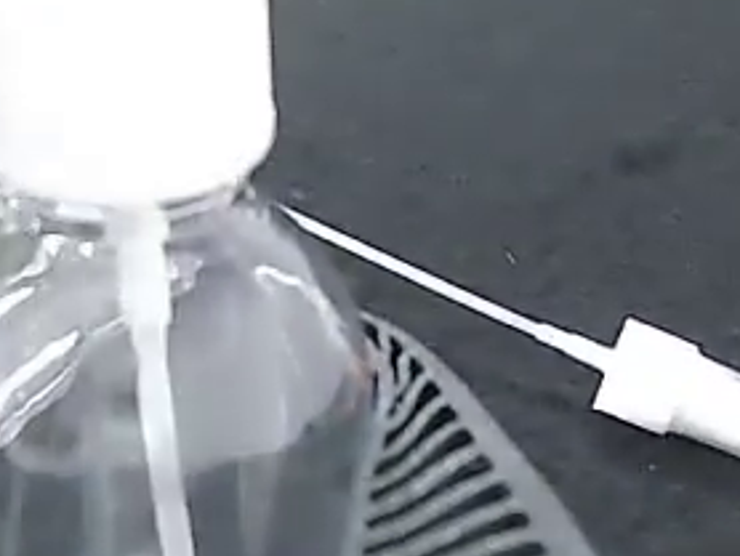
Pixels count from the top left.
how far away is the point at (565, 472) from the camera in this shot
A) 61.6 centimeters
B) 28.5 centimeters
B)
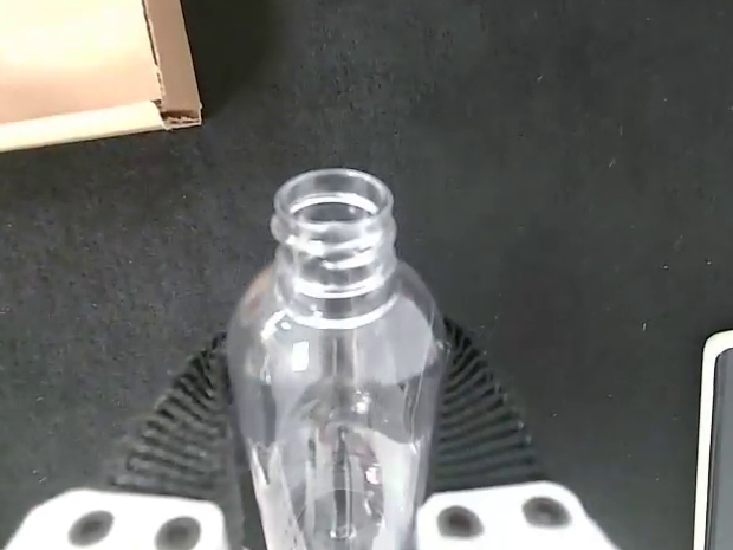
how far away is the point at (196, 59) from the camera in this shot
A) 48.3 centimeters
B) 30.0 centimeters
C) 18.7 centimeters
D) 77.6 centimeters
C)
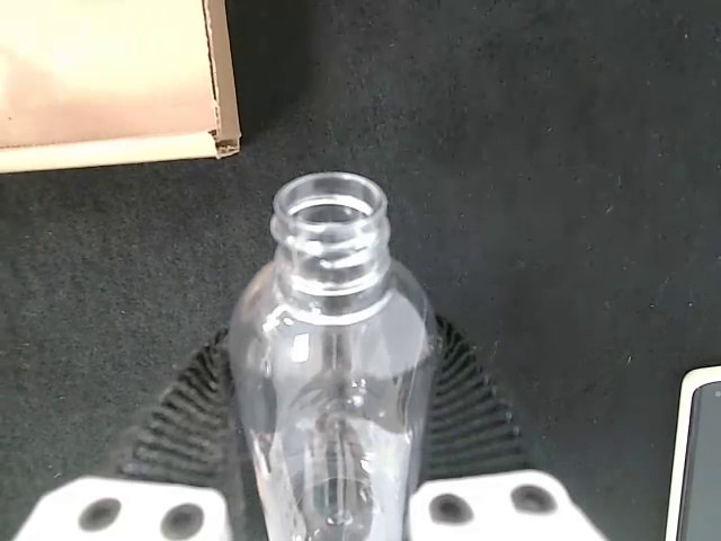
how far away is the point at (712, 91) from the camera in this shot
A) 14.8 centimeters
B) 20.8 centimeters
B)
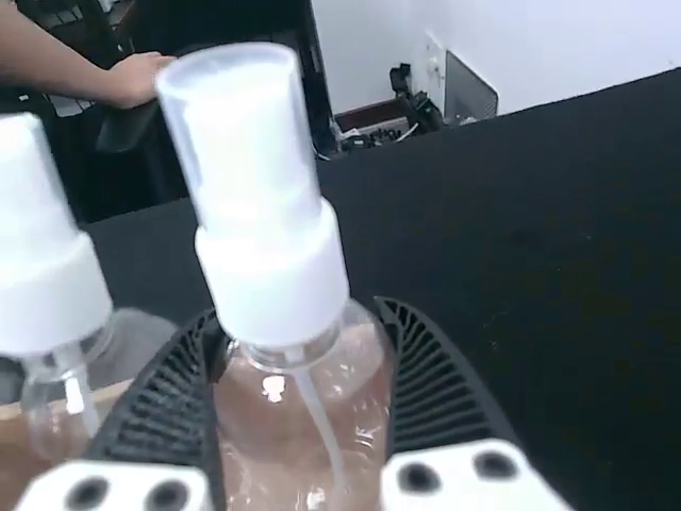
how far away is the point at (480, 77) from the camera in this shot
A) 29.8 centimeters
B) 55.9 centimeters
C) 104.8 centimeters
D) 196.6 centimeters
C)
